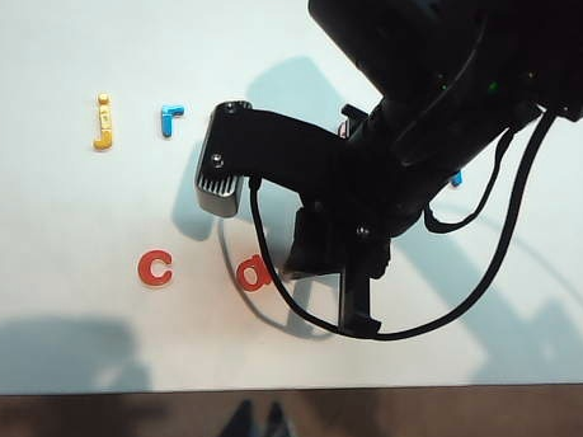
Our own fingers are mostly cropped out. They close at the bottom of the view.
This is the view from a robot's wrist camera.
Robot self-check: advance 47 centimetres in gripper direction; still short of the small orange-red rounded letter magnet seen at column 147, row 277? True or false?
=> False
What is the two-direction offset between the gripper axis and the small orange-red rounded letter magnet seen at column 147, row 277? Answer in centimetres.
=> Left by 10.8 centimetres and down by 16.3 centimetres
